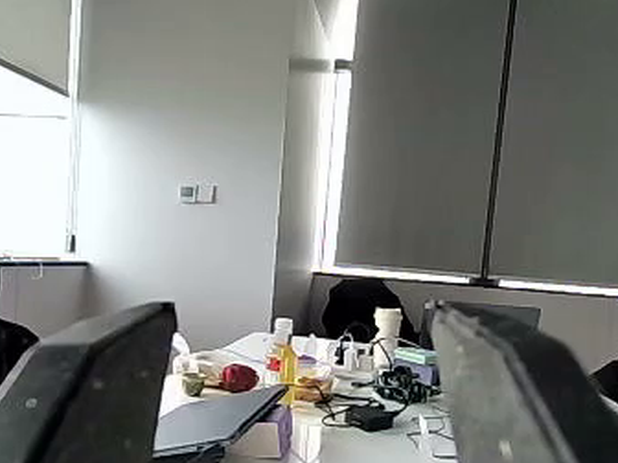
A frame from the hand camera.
Q: Would point (x=201, y=379) be farther from the viewpoint than point (x=607, y=419)?
A: Yes
Q: Depth of point (x=212, y=421) minus depth of point (x=137, y=410)? A rough figure will do.
A: Depth difference is 810 mm.
Q: depth from camera for point (x=512, y=408)
A rough figure will do.
A: It's 67 mm away.
Q: Looking at this photo, what's the depth of point (x=238, y=416)? A rough figure will do.
A: Somewhere near 877 mm.
Q: Estimate, in the real 3D scene, the distance from point (x=238, y=416) to point (x=212, y=421). A rough figure will do.
A: The distance is about 49 mm.
